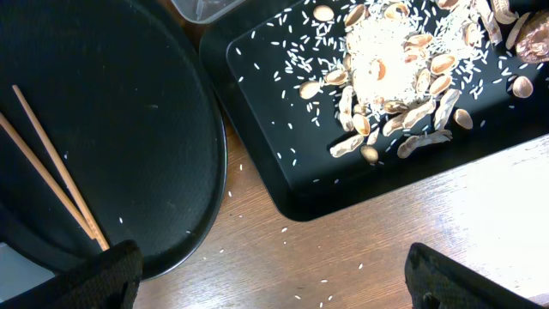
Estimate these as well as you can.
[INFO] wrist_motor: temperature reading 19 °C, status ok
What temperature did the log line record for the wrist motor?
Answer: 19 °C
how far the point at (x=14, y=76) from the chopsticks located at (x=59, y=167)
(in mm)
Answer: About 111 mm.
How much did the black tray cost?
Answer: The photo can't show what the tray cost, so I can't tell.
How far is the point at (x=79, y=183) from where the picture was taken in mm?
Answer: It's 333 mm away.
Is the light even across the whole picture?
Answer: No, the right side is much brighter, with a strong glare near the lower right.
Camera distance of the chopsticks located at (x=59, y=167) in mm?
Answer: 329 mm.
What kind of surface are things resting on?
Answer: They are on a brown surface that looks like wood.
